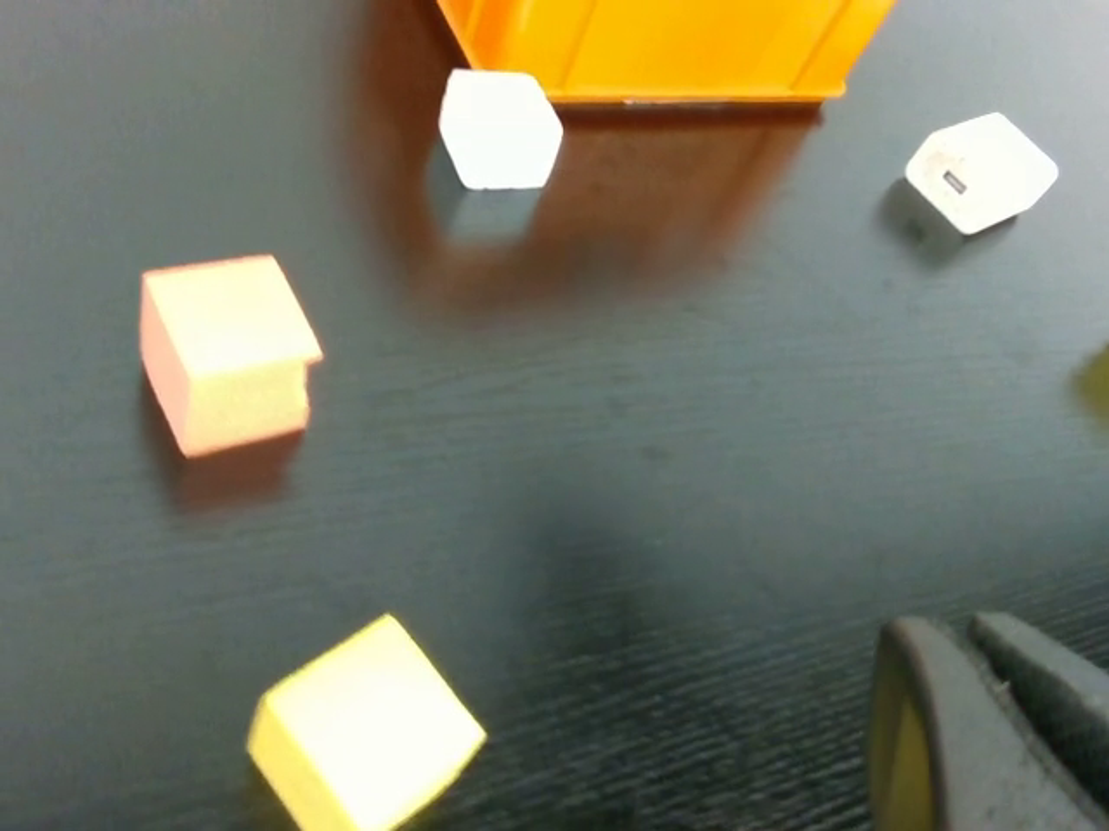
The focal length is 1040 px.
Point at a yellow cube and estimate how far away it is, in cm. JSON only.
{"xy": [364, 734], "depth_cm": 23.4}
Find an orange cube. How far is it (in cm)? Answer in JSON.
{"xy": [229, 345], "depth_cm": 28.5}
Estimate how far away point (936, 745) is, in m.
0.086
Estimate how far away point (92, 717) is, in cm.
25.4
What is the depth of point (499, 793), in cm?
27.4
